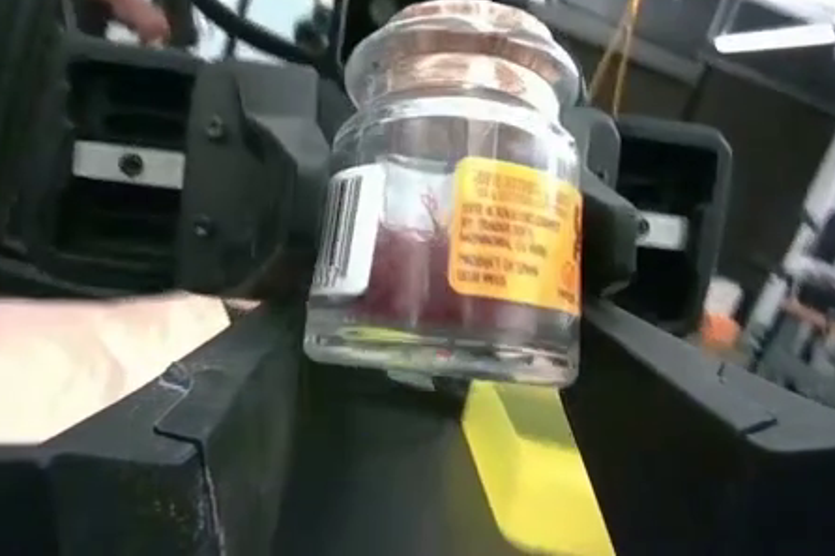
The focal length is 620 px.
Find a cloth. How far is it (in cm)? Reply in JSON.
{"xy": [19, 365], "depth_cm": 41.4}
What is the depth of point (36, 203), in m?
0.15
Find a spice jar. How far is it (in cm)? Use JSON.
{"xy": [444, 294], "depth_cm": 8.1}
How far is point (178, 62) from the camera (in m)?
0.16
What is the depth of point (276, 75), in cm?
14.9
